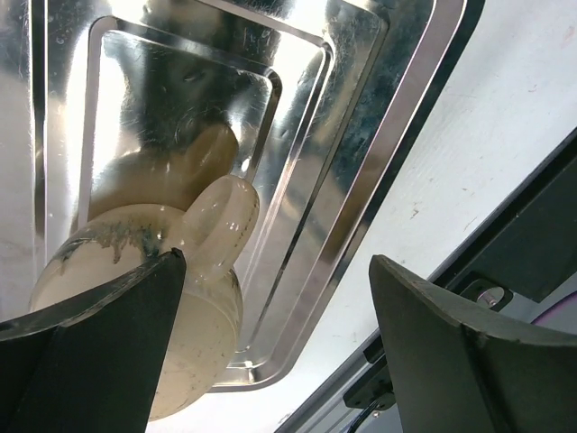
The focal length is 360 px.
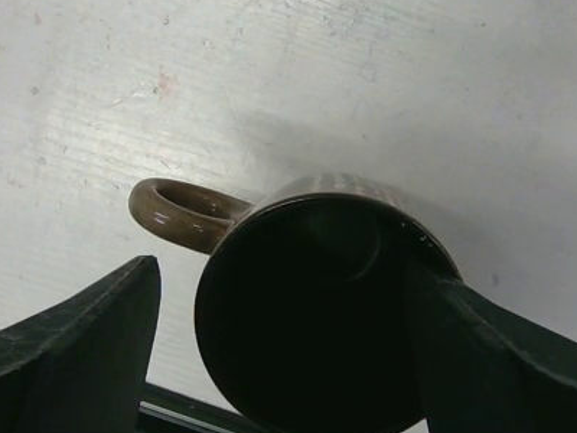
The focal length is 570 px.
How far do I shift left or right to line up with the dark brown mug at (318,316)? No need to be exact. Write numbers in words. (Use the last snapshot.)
eleven millimetres to the right
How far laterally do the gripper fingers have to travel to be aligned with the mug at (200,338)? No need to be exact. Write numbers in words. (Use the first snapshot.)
thirty-six millimetres to the left
